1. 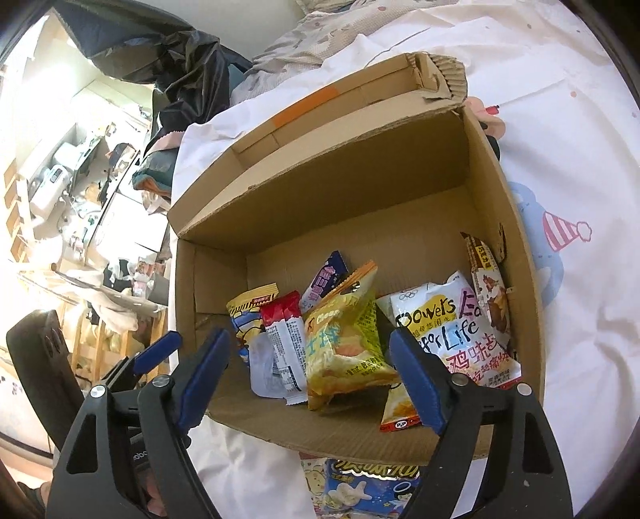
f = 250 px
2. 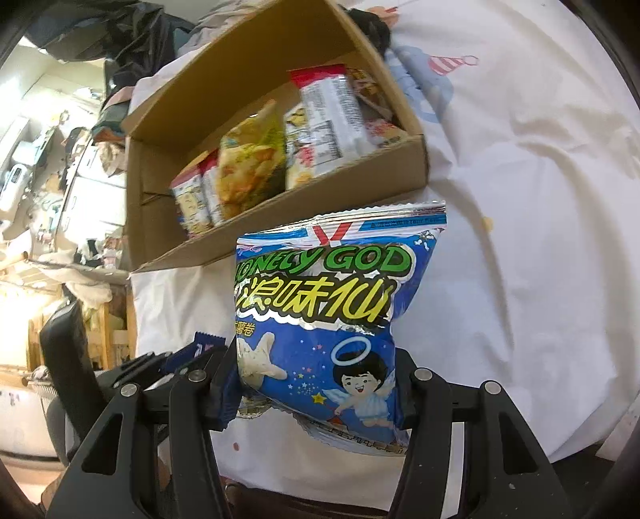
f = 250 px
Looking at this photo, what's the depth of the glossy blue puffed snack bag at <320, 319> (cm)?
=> 7.8 centimeters
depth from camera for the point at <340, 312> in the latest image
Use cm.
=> 7.7 centimeters
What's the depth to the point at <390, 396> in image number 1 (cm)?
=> 13.5 centimeters
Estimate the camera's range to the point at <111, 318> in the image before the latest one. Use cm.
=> 110.3 centimeters
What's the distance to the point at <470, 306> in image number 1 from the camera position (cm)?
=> 13.0 centimeters
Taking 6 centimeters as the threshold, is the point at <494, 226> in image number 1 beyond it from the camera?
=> yes
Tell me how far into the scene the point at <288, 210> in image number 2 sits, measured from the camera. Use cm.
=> 14.3 centimeters
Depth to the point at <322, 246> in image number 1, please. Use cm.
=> 25.4 centimeters
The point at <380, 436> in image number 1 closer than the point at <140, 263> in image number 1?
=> yes
